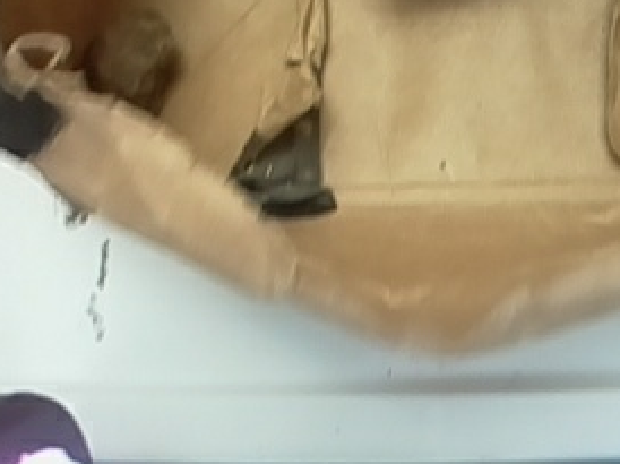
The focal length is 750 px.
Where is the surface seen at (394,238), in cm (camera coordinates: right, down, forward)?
(2.7, 0.2, 24.2)

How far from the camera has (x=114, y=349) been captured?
280 mm

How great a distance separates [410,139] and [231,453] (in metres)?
0.130

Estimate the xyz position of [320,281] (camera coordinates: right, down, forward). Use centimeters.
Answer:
(0.2, 0.9, 13.8)

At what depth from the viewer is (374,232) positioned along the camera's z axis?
0.814ft

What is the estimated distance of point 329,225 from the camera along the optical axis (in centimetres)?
25.4

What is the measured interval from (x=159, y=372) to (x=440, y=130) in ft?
0.439

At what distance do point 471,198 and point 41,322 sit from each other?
164 mm

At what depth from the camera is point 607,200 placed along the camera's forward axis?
0.249 meters

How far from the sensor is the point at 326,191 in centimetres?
26.4

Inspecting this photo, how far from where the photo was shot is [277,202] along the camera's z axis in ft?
0.840

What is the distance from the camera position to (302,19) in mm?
255

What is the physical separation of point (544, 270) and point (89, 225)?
0.189m

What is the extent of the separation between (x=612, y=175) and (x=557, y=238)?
4.1 cm

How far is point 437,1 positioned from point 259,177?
8.9cm

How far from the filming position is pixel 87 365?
28.2 cm

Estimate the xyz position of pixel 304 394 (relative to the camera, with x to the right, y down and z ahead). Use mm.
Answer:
(-2, 58, 270)

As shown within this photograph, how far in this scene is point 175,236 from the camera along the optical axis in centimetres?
15.1
